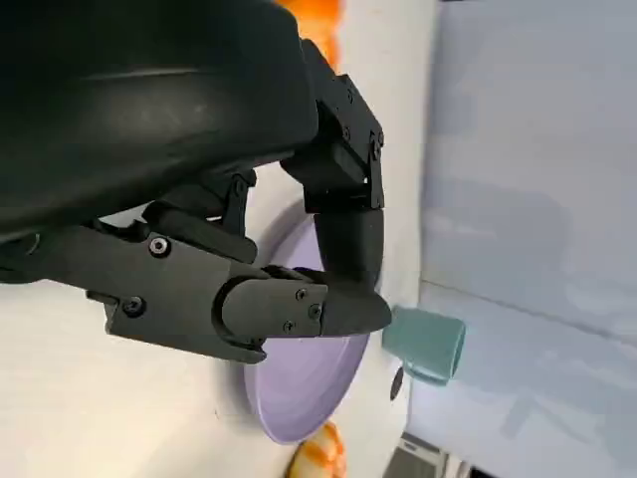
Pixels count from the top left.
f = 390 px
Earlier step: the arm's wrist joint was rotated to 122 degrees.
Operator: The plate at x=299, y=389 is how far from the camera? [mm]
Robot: 343
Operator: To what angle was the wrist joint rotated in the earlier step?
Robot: The wrist joint was rotated to 122 degrees.
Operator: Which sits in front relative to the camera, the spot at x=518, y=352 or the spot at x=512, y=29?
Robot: spot at x=512, y=29
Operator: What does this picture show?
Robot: A black robot gripper is held over a purple plate on a pale surface, with a teal cup and some orange items nearby.
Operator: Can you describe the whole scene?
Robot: A black mechanical gripper fills much of the left side of the view, above a light-coloured surface. Beneath it is a purple plate, with a teal cup to its right and orange objects above and below. A plain pale grey-blue surface takes up the right side.
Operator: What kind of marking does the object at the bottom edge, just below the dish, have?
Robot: It has orange and pale yellow stripes or patches.
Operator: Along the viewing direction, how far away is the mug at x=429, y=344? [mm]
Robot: 504
